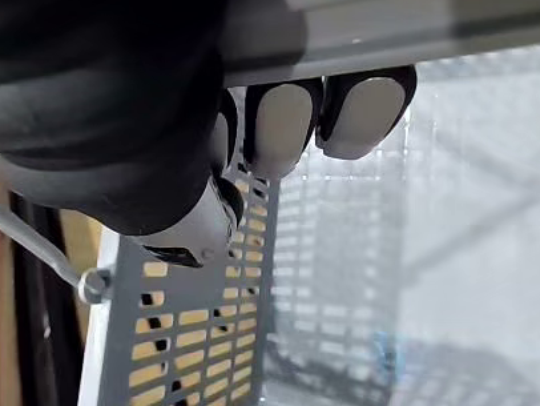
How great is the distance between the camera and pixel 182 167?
7.0 centimetres

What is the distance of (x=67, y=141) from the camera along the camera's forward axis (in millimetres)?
54

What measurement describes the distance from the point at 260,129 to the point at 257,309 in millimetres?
252

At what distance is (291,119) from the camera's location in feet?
0.303

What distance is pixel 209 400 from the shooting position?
26.5 centimetres

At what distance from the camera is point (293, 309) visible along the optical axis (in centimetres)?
32.7

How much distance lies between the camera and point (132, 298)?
0.201m

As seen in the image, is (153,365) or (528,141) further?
(528,141)

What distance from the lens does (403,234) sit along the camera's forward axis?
0.314m

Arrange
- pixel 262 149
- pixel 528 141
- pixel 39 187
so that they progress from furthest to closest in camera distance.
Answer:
pixel 528 141 → pixel 262 149 → pixel 39 187

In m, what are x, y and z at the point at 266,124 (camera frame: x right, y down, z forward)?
(-0.001, -0.018, 0.093)

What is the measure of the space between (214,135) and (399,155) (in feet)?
0.853

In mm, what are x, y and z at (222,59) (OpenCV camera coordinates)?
(-8, -24, 68)

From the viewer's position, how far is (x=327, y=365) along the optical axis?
0.310 m

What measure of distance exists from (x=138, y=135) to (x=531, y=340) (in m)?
0.304

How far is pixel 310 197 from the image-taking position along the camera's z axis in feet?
1.104

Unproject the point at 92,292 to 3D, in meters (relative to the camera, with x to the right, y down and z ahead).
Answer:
(-0.084, 0.042, 0.179)

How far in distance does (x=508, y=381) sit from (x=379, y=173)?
0.158 metres

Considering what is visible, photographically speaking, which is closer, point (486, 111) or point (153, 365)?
point (153, 365)

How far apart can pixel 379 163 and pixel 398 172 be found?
0.049 feet

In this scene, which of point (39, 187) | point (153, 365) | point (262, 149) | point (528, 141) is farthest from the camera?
point (528, 141)

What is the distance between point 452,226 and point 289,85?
25.4cm

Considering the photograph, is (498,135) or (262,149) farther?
(498,135)
